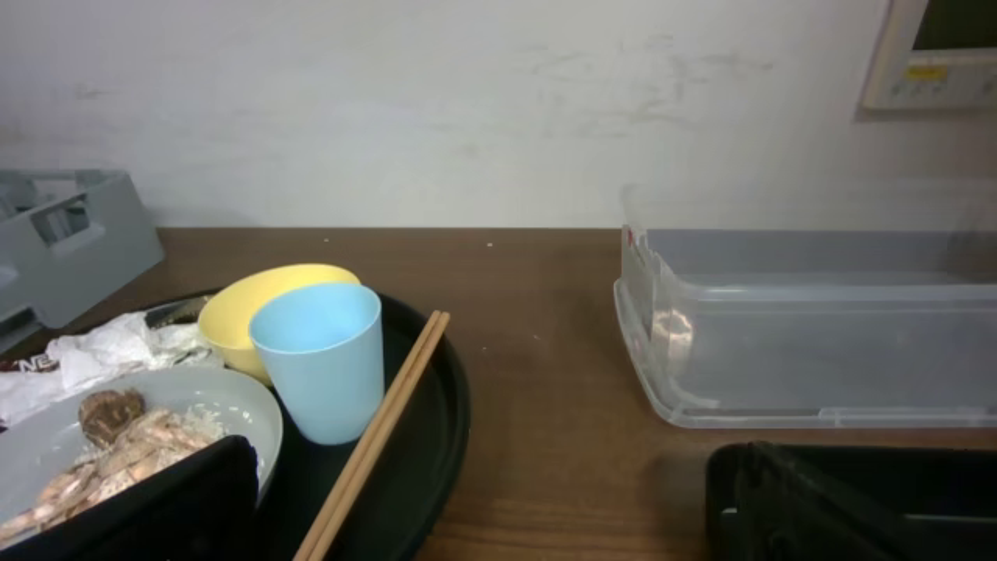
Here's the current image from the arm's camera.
(1) Seen from the camera, to align the gripper with the chopstick at 320,536, should I move the chopstick at 320,536 left or right?
Solution: right
(2) Suppose the chopstick at 320,536 stays put and the gripper edges left from the camera's view. Does the gap between them shrink?
Solution: yes
